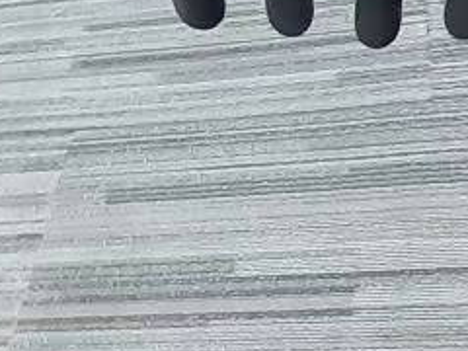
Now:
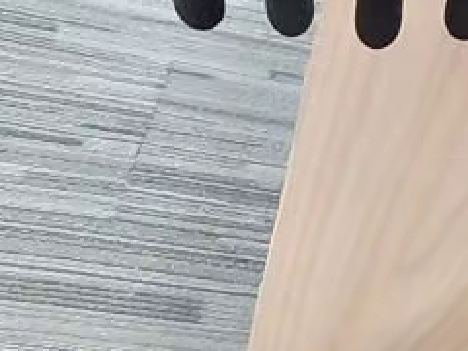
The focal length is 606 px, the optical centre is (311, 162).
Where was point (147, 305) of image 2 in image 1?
out of view
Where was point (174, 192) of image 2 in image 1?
out of view
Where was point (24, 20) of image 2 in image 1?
out of view
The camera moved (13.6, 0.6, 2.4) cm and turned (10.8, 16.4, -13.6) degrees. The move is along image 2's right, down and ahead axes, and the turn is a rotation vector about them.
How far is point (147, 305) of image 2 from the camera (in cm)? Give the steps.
Match in image 1: out of view, so can't triangulate
Depth ~ 52.6 cm
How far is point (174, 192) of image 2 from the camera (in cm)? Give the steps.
Match in image 1: out of view, so can't triangulate
Depth ~ 60.7 cm
